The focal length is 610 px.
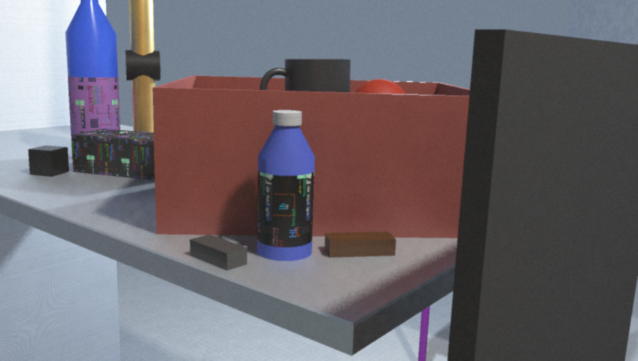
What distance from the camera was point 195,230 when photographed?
2.328 feet

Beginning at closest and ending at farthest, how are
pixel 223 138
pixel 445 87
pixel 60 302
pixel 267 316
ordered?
1. pixel 267 316
2. pixel 223 138
3. pixel 445 87
4. pixel 60 302

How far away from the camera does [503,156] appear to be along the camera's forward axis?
1.314ft

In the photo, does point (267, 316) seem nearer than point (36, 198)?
Yes

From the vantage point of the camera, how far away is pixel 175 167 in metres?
0.692

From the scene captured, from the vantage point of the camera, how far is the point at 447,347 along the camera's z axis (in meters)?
2.347

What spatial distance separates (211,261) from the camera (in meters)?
0.616

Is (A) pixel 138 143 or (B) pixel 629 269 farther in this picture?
(A) pixel 138 143

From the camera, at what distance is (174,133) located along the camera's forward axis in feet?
2.244

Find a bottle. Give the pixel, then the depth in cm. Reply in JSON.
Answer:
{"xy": [285, 191], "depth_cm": 61.7}

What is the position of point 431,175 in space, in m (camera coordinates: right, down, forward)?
(0.132, -0.006, 0.711)

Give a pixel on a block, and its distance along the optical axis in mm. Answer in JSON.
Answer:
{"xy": [48, 160], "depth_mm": 983}

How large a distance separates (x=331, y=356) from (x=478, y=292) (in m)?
1.933

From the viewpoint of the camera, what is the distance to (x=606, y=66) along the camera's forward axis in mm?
569

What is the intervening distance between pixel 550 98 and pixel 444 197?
27.4 centimetres

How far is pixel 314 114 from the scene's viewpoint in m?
0.688

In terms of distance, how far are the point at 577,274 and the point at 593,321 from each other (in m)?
0.131

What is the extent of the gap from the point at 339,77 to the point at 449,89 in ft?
0.664

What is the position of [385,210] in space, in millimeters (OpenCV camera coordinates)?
(79, 35, 717)
